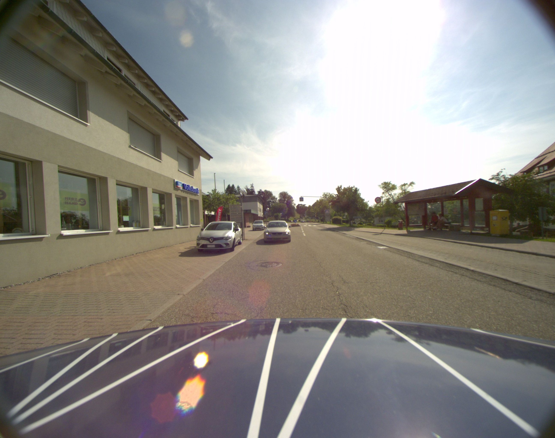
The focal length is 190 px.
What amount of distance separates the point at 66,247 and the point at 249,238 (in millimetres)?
11758

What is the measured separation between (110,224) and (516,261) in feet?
44.9

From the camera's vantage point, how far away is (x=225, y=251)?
868 centimetres

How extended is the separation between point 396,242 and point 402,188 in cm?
6575

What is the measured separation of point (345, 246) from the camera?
10.4 metres

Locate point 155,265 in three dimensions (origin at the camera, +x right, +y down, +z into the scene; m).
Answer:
(-4.57, 1.63, 7.23)

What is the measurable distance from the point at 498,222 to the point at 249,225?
36.6 m

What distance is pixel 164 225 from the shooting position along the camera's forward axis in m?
11.1

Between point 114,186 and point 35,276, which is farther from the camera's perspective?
point 114,186

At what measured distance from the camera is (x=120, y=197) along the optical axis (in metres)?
8.95

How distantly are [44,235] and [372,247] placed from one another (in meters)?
12.0

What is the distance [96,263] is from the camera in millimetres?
6512

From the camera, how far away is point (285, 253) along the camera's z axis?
879cm

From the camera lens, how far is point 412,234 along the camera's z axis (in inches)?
526

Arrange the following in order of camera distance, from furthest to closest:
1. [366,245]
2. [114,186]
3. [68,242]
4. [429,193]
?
[429,193] → [366,245] → [114,186] → [68,242]

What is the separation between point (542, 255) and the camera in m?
6.21

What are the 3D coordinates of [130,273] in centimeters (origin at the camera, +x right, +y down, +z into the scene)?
(-461, 164, 606)

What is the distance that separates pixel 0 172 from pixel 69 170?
8.60 ft

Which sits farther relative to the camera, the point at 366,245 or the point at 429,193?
the point at 429,193

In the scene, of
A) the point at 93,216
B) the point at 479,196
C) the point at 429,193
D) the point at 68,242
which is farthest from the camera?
the point at 429,193

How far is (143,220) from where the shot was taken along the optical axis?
9102mm

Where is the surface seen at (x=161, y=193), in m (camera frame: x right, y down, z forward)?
(-6.19, -1.48, 10.34)

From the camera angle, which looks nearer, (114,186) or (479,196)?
(114,186)
